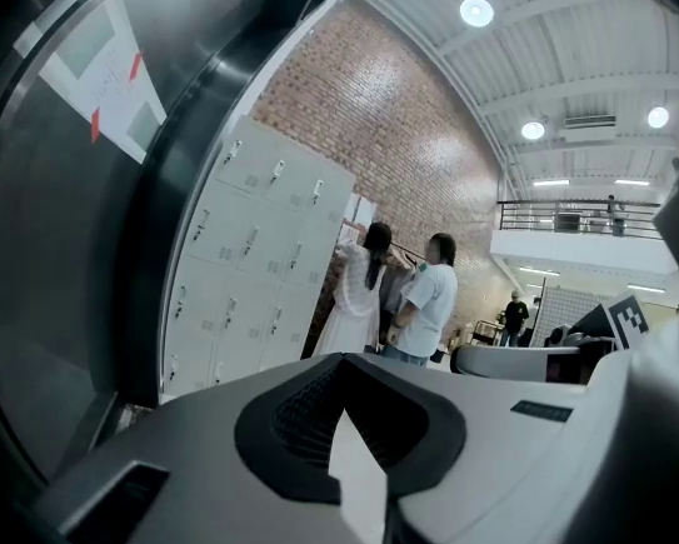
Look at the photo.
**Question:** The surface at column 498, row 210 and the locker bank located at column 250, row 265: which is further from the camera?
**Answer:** the surface at column 498, row 210

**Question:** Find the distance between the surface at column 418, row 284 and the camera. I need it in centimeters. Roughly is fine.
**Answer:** 112 cm

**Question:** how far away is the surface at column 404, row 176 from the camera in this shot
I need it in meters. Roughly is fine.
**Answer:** 2.16 m

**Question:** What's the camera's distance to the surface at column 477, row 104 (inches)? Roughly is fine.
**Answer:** 116 in

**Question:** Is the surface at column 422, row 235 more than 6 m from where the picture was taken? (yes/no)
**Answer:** no

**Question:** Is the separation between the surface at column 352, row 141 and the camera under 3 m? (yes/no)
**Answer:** yes

